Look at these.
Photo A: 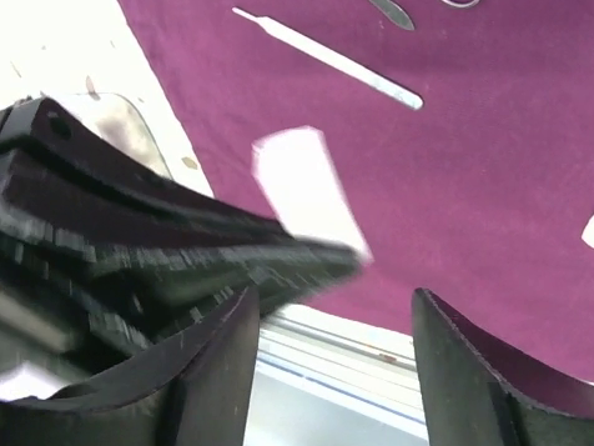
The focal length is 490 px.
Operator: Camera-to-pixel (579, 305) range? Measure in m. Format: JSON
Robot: {"answer_m": 0.271}
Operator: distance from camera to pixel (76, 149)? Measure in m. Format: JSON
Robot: {"answer_m": 0.156}
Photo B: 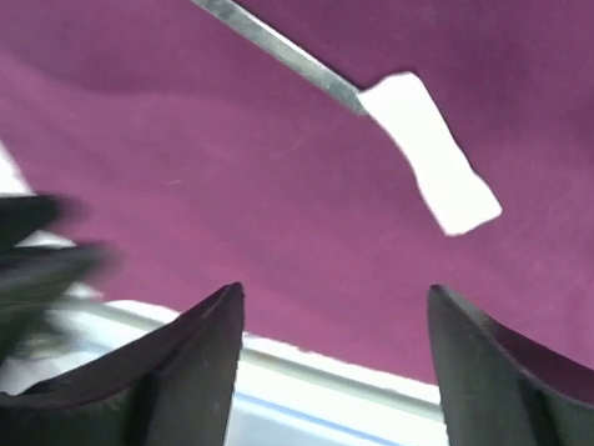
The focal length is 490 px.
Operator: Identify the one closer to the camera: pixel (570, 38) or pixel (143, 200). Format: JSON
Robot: {"answer": "pixel (570, 38)"}
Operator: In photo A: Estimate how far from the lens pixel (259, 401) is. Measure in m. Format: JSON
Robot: {"answer_m": 0.672}
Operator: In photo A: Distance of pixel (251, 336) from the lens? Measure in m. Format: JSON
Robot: {"answer_m": 0.134}
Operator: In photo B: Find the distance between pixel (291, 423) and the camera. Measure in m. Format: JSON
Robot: {"answer_m": 0.451}
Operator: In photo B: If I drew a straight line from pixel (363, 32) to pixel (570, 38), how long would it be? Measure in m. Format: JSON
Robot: {"answer_m": 0.060}
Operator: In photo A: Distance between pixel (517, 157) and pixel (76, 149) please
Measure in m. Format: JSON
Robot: {"answer_m": 0.200}
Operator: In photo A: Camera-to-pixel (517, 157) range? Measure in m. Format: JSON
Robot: {"answer_m": 0.243}
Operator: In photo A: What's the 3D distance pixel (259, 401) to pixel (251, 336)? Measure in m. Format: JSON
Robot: {"answer_m": 0.580}
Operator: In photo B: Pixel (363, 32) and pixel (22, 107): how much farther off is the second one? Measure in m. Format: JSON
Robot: {"answer_m": 0.089}
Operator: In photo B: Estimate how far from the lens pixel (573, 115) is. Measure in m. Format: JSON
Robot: {"answer_m": 0.147}
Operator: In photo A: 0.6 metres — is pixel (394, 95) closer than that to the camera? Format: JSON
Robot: {"answer": true}
